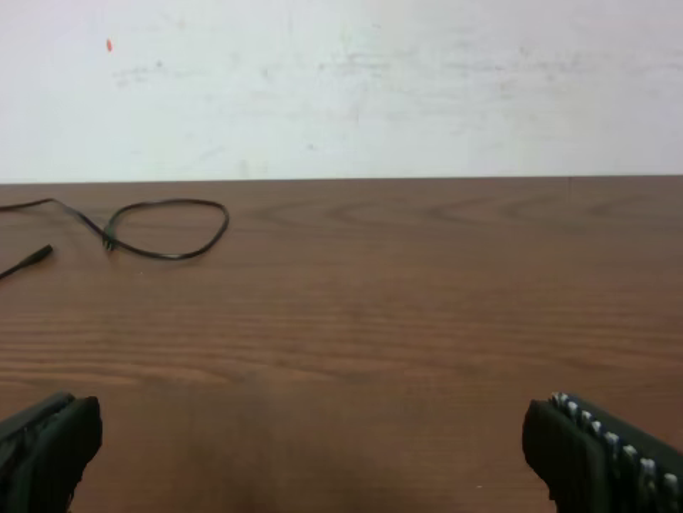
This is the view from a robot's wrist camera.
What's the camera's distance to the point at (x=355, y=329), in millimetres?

365 millimetres

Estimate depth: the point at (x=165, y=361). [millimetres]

327 millimetres

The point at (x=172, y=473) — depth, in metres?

0.255 metres

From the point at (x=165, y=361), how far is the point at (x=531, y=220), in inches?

16.3 inches

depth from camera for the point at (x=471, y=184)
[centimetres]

60.8 centimetres

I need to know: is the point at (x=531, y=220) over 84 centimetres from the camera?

no

